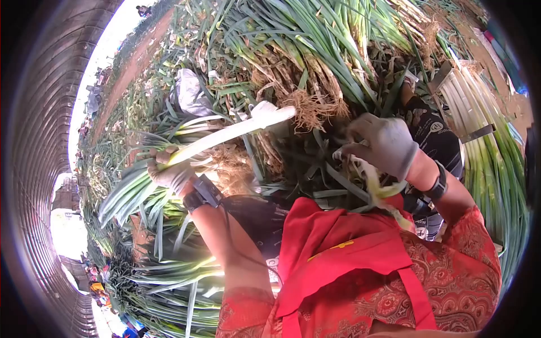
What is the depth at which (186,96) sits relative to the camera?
3.195 feet

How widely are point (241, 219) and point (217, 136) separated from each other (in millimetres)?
199

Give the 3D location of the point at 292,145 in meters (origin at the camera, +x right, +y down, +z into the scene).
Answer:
(0.071, -0.085, 0.692)

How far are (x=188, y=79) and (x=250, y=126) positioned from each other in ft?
3.138

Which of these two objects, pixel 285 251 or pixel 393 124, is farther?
pixel 285 251

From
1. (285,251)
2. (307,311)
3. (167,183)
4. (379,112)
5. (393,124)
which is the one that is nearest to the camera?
(307,311)

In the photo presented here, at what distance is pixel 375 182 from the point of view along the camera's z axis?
359 mm

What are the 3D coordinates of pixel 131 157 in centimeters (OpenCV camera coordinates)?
(-160.6, -10.0, 144.9)

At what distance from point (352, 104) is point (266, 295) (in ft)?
2.188

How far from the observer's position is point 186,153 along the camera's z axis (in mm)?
343

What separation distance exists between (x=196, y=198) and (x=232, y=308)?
230mm

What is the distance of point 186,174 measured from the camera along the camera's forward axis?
1.147 feet

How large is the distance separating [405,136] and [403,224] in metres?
0.254

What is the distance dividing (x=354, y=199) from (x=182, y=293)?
2.920 ft

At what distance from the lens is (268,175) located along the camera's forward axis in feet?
2.679

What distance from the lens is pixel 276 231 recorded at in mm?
405

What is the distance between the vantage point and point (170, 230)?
2.645 ft

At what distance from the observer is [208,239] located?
12.87 inches

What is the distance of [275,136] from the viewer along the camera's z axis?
70.6 centimetres

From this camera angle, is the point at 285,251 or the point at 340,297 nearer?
the point at 340,297

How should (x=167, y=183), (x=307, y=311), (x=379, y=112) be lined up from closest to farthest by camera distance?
1. (x=307, y=311)
2. (x=167, y=183)
3. (x=379, y=112)

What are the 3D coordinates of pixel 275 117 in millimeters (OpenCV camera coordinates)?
(3, -99, 342)
